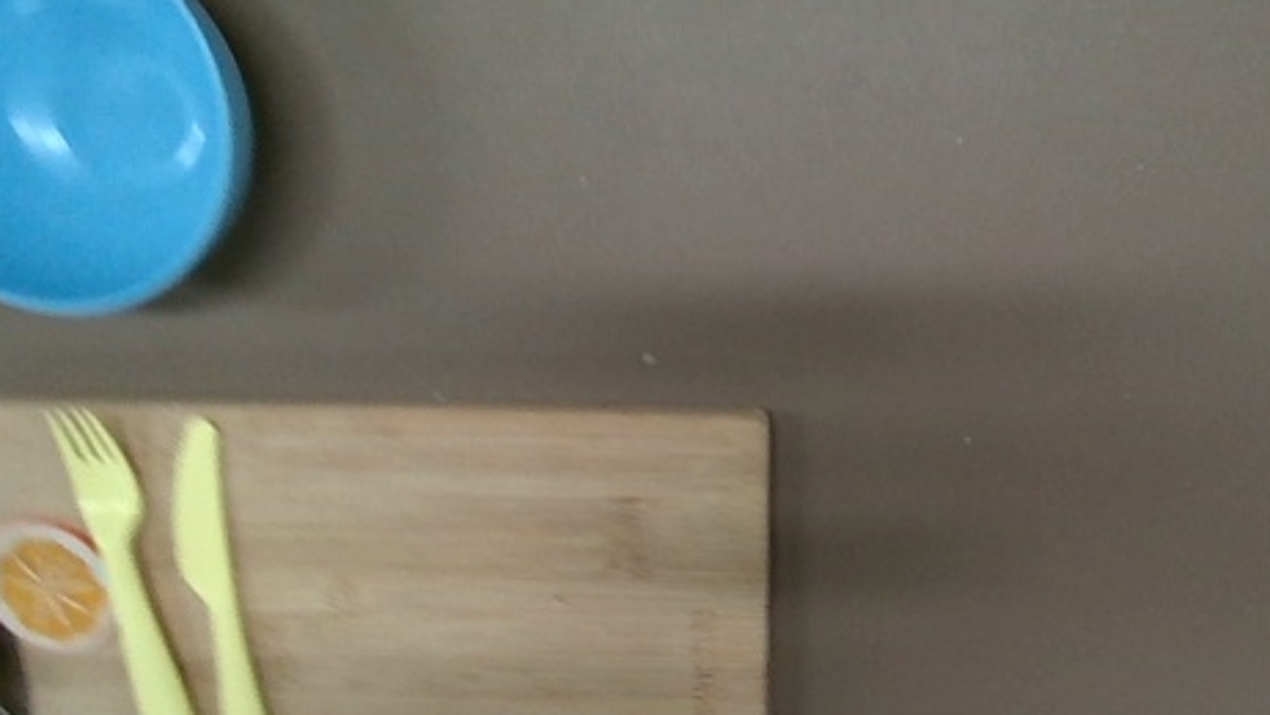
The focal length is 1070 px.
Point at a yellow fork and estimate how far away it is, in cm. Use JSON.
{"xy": [133, 578], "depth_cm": 44.2}
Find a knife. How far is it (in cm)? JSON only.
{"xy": [221, 606], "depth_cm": 45.1}
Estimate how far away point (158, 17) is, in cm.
36.9
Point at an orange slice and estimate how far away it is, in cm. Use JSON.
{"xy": [45, 589], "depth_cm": 44.8}
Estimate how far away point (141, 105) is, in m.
0.391
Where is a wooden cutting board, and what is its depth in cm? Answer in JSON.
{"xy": [449, 644], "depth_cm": 45.9}
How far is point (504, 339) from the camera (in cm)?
43.0
